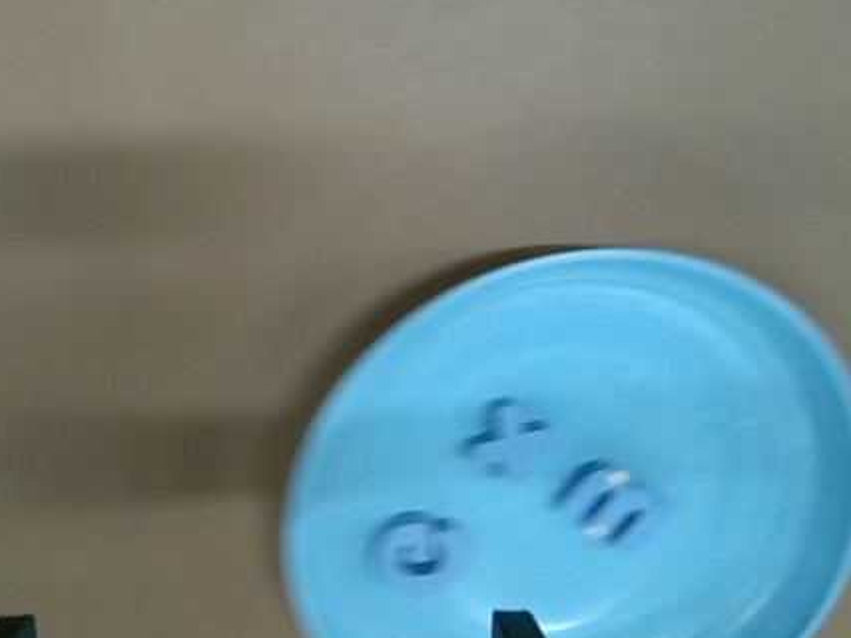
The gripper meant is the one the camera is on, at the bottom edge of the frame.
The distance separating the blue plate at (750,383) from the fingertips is 196 millimetres.
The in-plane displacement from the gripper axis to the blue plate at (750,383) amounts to 162 millimetres to the right and 35 millimetres up.
